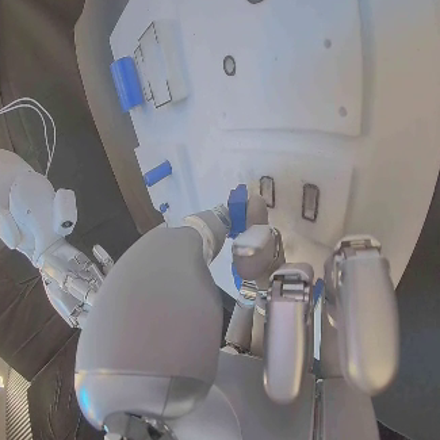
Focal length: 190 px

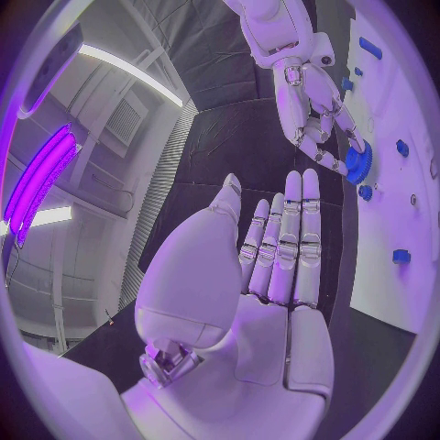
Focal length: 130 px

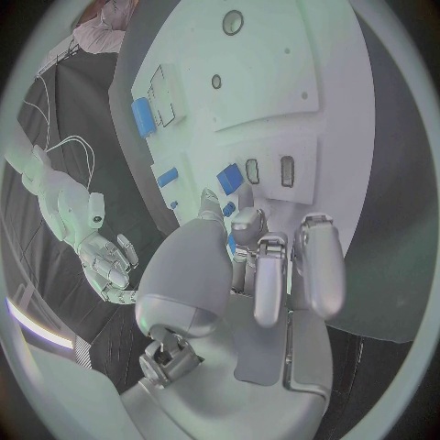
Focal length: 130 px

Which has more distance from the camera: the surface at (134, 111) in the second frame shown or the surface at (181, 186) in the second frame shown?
The surface at (134, 111) in the second frame shown
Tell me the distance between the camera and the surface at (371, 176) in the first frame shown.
About 8.8 centimeters
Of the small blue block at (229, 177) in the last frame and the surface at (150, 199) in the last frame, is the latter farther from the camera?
Yes
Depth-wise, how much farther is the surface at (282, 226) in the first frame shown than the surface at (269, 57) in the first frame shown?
About 5.3 centimeters
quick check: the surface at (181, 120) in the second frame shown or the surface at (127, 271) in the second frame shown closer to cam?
The surface at (127, 271) in the second frame shown
